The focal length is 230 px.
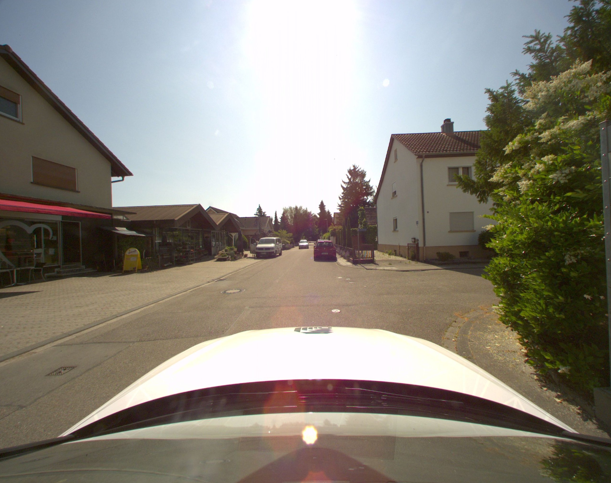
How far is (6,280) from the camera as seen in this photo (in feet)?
32.3

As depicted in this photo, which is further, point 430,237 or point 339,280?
point 430,237

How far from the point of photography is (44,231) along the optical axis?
12.0 m

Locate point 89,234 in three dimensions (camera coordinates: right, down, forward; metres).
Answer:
(-12.27, -0.42, 13.41)

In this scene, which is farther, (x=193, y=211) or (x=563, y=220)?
(x=193, y=211)

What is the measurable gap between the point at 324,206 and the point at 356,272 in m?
59.8

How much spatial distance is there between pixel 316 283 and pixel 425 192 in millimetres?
10073

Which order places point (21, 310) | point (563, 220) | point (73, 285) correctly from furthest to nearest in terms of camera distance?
point (73, 285), point (21, 310), point (563, 220)

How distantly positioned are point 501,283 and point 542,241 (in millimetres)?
927

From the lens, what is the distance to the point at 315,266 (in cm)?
1355

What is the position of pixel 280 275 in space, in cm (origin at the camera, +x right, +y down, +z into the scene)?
(-110, 149, 1031)

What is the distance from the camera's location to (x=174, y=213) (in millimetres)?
17487

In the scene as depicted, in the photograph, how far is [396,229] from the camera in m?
18.6

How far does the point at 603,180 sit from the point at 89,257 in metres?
18.8

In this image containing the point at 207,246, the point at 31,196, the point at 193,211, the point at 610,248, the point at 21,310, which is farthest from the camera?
the point at 207,246

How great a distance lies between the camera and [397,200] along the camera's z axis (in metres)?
17.5

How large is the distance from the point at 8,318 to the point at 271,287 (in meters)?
6.29

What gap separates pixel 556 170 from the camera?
243 cm

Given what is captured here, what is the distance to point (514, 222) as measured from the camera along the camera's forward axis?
2460 mm

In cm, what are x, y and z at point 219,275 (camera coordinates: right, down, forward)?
(-430, 168, 1173)

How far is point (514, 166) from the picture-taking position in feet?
10.3

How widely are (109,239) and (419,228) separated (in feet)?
63.0

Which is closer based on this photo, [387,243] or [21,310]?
[21,310]
